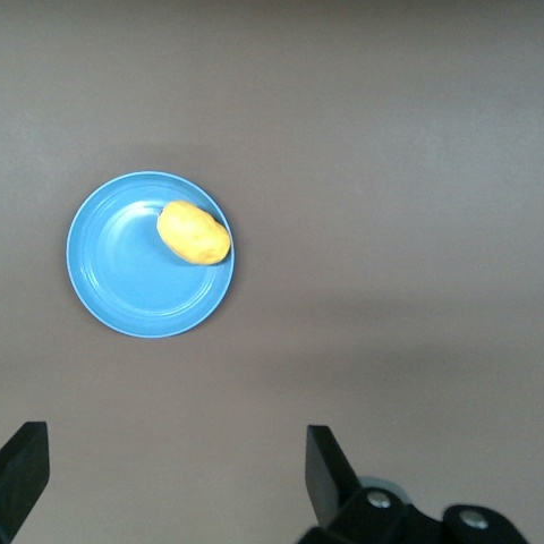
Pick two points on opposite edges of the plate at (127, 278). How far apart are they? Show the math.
True size: about 20.0 cm
Edges: (150, 171), (150, 337)
Apparent size = 337 - 171 = 166 px
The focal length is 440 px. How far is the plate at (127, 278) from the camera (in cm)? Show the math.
Depth = focal length * true size / apparent size = 440 * 20.0 / 166 = 53.0 cm
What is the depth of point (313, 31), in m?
0.513
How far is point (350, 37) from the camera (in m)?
0.515
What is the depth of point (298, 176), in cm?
53.6
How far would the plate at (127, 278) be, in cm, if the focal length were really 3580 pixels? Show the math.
Depth = focal length * true size / apparent size = 3580 * 20.0 / 166 = 431.3 cm
